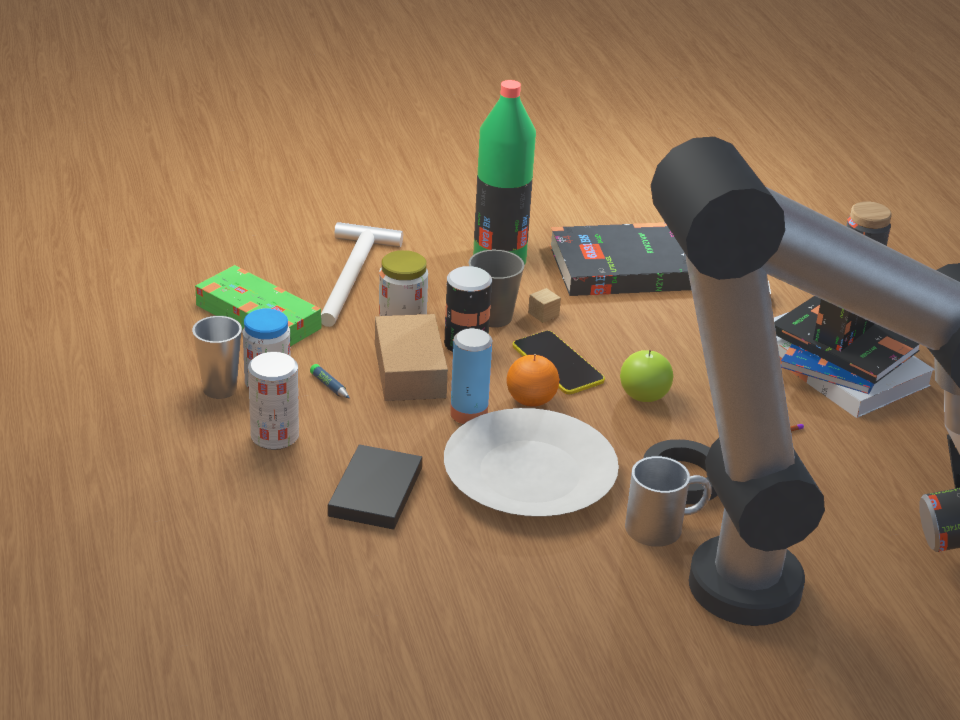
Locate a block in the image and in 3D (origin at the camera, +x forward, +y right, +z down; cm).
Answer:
(544,305), at (251.9, 9.9, -8.4)

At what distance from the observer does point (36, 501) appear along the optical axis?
2.127 metres

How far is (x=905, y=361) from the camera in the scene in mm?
2420

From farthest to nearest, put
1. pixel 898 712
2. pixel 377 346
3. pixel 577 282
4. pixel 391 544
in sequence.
pixel 577 282 > pixel 377 346 > pixel 391 544 > pixel 898 712

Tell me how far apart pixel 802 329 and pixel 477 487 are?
1.952 feet

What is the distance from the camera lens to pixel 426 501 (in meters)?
2.165

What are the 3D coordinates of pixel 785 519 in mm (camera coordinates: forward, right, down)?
(1919, 357, 186)

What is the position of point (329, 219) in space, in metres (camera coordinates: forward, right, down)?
(2.770, -0.254, -0.237)

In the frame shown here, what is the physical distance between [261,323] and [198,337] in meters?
0.090

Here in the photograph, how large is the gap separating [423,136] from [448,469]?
102.4cm

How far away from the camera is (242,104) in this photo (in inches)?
122.65

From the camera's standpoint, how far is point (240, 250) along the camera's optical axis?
2.672 meters

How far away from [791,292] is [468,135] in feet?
2.399

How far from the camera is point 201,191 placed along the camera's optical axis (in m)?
2.828

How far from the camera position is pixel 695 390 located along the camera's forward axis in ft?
7.895

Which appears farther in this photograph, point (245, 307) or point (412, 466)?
point (245, 307)

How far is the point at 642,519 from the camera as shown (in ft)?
6.875

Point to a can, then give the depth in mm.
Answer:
(273, 400), 2189 mm

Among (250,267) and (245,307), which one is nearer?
(245,307)
